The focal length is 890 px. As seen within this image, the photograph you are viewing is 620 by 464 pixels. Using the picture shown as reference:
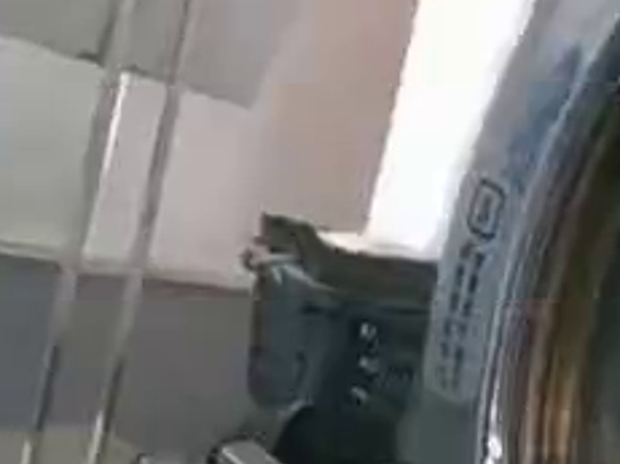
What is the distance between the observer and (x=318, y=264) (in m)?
1.622

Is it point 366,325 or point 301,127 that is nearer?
point 366,325

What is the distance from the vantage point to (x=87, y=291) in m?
2.818

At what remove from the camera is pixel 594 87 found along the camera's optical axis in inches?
13.05

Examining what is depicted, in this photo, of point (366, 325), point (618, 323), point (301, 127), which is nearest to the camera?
point (618, 323)

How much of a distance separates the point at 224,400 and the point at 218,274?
1245 mm

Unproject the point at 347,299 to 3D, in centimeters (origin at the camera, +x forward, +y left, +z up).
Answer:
(157.2, -7.1, -11.7)

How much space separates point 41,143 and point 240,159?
0.658 meters

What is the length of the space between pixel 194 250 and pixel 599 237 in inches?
115.95

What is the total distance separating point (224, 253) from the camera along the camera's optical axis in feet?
10.769

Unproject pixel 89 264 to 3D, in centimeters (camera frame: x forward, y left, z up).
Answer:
(312.0, 71.9, -10.6)

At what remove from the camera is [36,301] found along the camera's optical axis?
8.822 ft

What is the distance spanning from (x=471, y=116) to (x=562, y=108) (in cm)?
154.8

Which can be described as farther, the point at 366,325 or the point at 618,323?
the point at 366,325

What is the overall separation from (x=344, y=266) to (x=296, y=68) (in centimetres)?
176.9

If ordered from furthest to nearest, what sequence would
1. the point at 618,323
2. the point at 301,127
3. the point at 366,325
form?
1. the point at 301,127
2. the point at 366,325
3. the point at 618,323

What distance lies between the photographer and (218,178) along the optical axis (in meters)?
3.244

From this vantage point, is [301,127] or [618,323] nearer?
[618,323]

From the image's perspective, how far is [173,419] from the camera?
187.8 centimetres

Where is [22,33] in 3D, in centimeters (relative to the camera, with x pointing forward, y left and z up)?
(143.3, 43.1, 30.4)

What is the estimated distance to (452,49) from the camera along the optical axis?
1978 mm

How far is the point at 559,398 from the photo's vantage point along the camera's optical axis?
1.184ft

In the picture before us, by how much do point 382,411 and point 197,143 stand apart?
5.727 feet
